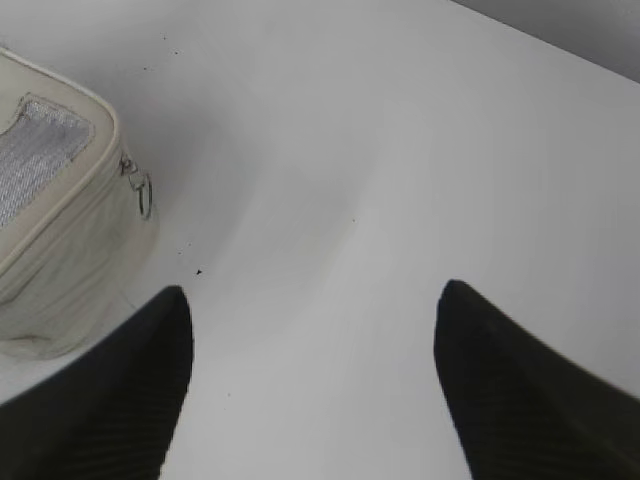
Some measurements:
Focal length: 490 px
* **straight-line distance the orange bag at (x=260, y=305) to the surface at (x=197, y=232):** not visible
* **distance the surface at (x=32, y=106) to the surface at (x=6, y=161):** 31 mm
